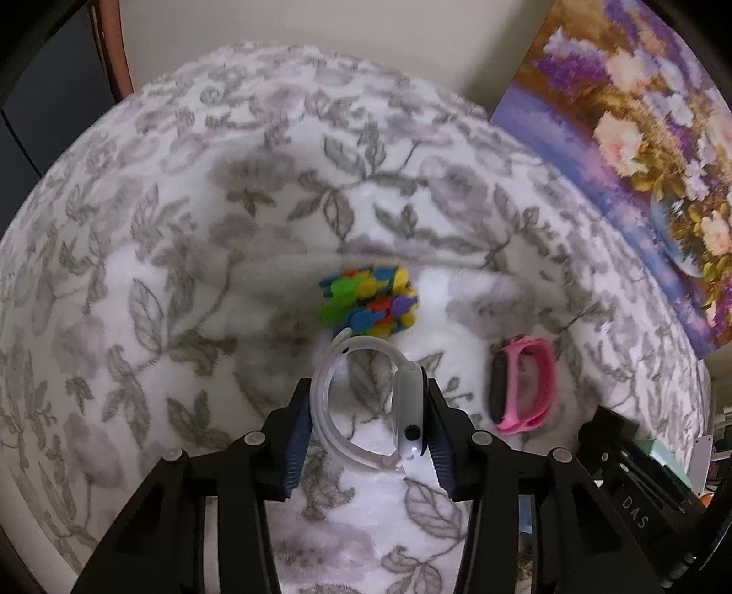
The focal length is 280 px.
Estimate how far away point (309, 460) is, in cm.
13.2
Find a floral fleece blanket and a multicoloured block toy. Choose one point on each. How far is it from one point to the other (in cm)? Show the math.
Floral fleece blanket: pixel (164, 262), depth ~ 15.0 cm
Multicoloured block toy: pixel (374, 302), depth ~ 12.7 cm
Offset across the image ~ 14.1 cm
Depth offset = 15.0 - 12.7 = 2.3 cm
Distance = sqrt(offset across the image**2 + depth offset**2) = sqrt(14.1**2 + 2.3**2) = 14.3 cm
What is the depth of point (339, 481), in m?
0.131
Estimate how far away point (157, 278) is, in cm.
14.7
